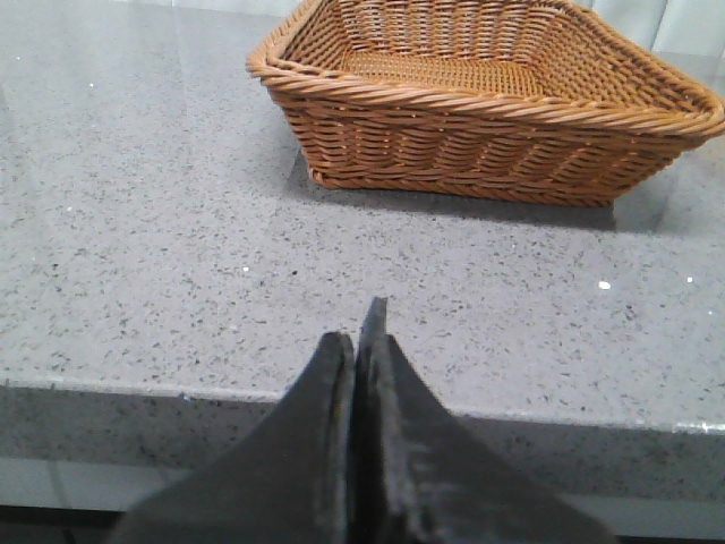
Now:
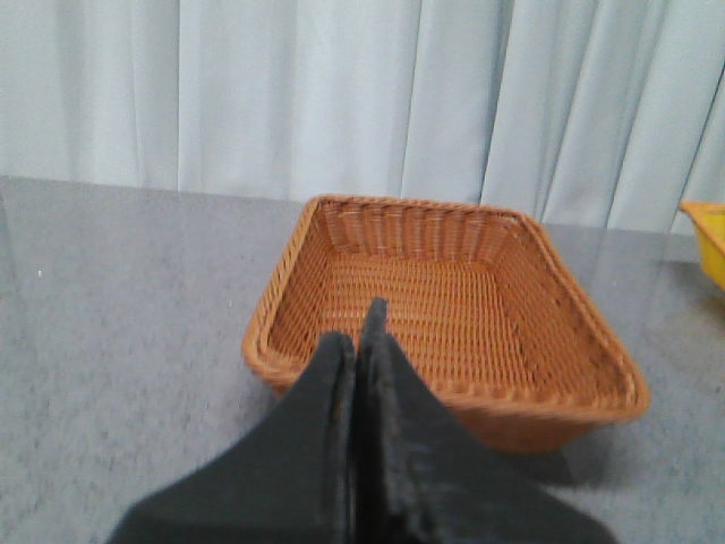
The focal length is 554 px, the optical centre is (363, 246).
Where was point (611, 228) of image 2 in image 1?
[656, 50]
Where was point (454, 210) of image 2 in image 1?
[489, 1]
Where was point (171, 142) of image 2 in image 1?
out of view
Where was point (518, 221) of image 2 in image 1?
[563, 9]
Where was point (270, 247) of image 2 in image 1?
hidden
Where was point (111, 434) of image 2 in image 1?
[102, 175]
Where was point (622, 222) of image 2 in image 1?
[669, 46]
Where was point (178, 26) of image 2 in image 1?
out of view
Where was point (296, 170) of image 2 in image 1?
out of view
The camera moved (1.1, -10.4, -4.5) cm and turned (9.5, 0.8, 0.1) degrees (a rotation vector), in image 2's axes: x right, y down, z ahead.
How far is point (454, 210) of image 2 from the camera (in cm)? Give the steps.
Same point in image 1: (489, 1)
Lens distortion: small
Corrected for the turn = (489, 1) rotated by (-9.5, -0.8, -0.1) degrees = (474, 105)
Parallax in y = 105 - 210 = -105 px
Pixels from centre = 105 - 246 = -141 px
Depth = (focal length * move down - pixels from centre * move ahead) / parallax = (554 * (-10.4) - (-141) * (-4.5)) / (-105) = (-5761.6 - 634.5) / (-105) = -6396.1 / (-105) = 60.9 cm
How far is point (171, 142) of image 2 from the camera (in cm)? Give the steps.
Same point in image 1: out of view, so can't triangulate
Estimated depth: about 76.4 cm
